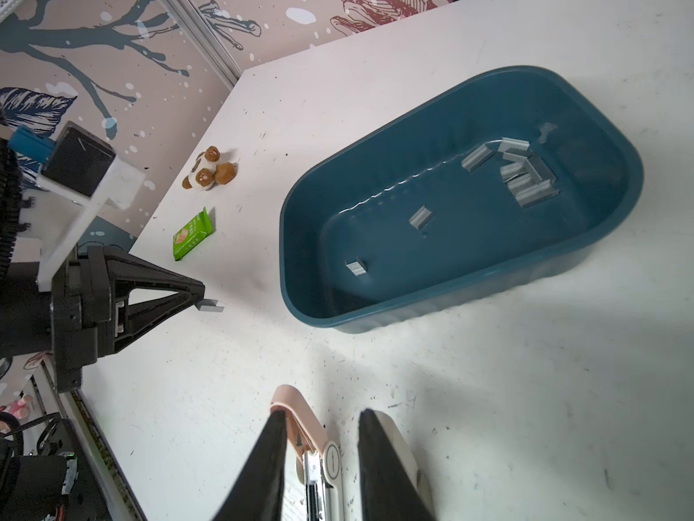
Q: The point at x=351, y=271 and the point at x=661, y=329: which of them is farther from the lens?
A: The point at x=351, y=271
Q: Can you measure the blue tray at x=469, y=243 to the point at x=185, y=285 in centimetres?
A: 24.4 centimetres
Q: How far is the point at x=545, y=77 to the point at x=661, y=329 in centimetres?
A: 17.1 centimetres
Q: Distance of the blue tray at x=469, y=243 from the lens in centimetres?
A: 26.1 centimetres
